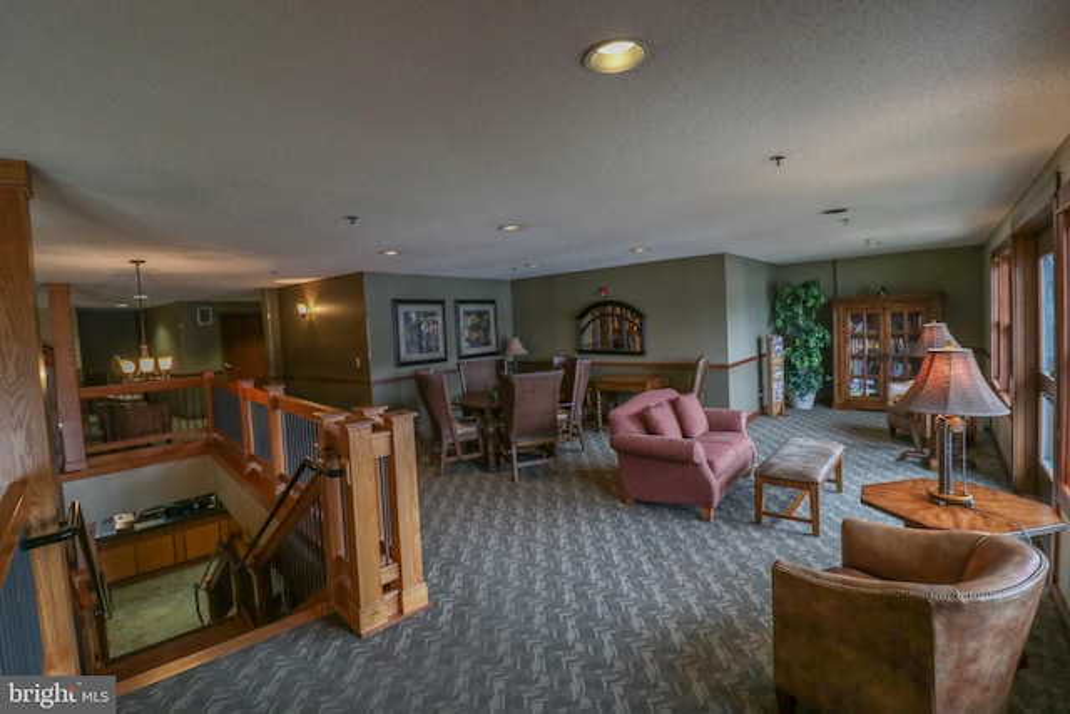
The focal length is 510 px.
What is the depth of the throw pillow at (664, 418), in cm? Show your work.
Edges: (660, 401), (673, 438)
Physical size: about 31.5 cm
Size in pixels = sqrt((673 - 660)^2 + (438 - 401)^2) = 39 px
Depth = focal length * physical size / size in pixels = 510 * 31.5 / 39 = 411.9 cm
